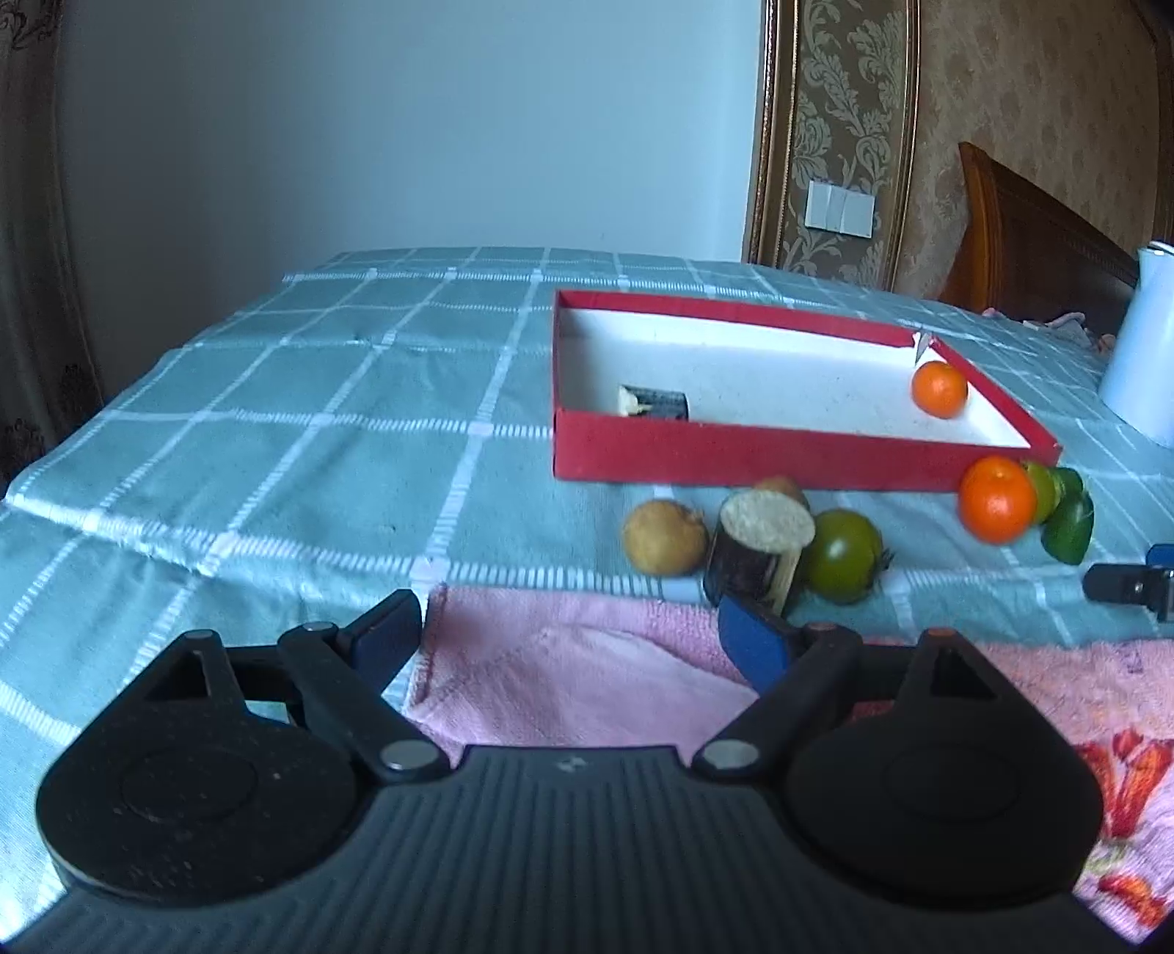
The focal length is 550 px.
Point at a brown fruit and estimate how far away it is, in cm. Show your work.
Position in the image: (665, 536)
Opposite edges: (665, 499), (665, 577)
Size in pixels = 577 - 499 = 78 px
Actual size ~ 2.8 cm
Distance = focal length * actual size / size in pixels = 550 * 2.8 / 78 = 19.7 cm
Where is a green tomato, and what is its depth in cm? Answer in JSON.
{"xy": [844, 555], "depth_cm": 17.0}
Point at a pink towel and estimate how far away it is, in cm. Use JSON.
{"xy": [588, 676], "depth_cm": 14.1}
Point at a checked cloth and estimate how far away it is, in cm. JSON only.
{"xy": [294, 441], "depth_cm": 25.9}
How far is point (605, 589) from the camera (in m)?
0.19
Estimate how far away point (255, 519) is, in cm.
20.5
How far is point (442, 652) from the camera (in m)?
0.15
